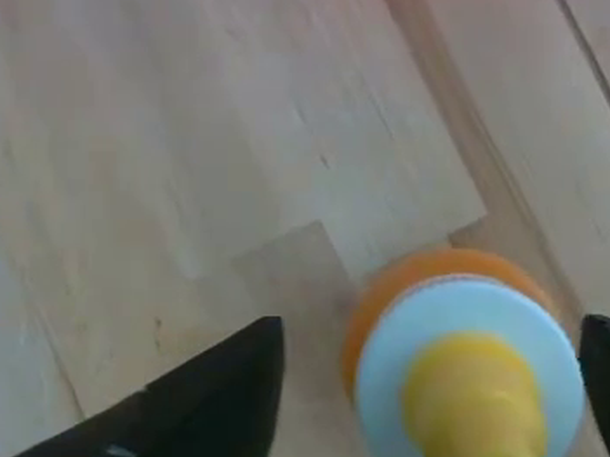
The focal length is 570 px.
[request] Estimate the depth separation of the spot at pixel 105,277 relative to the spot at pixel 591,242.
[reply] Approximately 0.027 m.
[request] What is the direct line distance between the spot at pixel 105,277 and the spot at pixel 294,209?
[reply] Approximately 0.059 m.
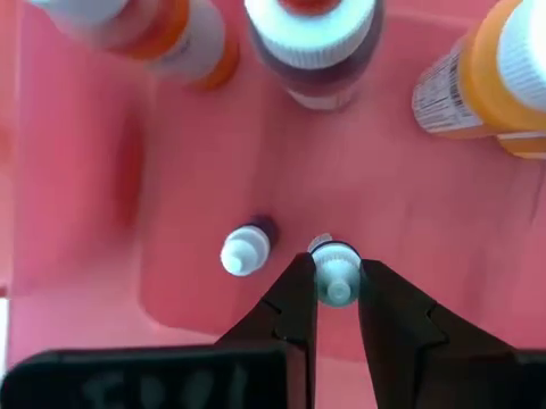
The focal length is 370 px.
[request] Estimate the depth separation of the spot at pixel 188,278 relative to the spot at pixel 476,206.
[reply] Approximately 0.032 m.
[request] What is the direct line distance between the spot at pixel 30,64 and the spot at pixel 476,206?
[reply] Approximately 0.222 m.
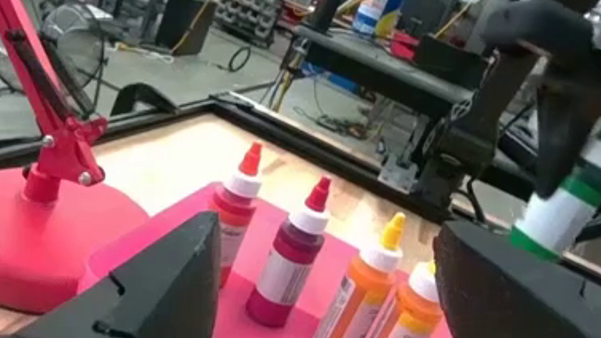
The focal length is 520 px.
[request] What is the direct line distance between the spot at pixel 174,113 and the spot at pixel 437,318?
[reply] Approximately 0.509 m.
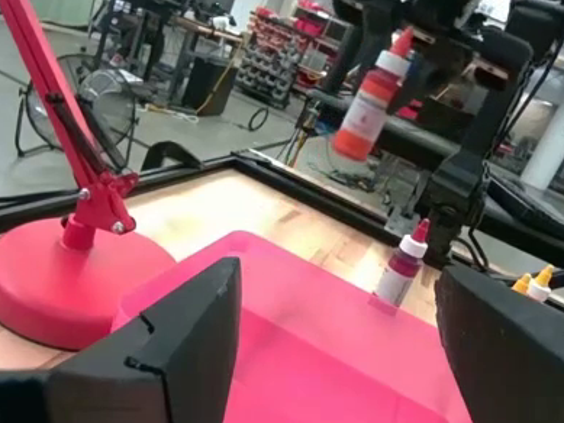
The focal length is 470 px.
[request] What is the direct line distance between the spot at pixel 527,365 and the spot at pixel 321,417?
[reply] Approximately 0.295 m.
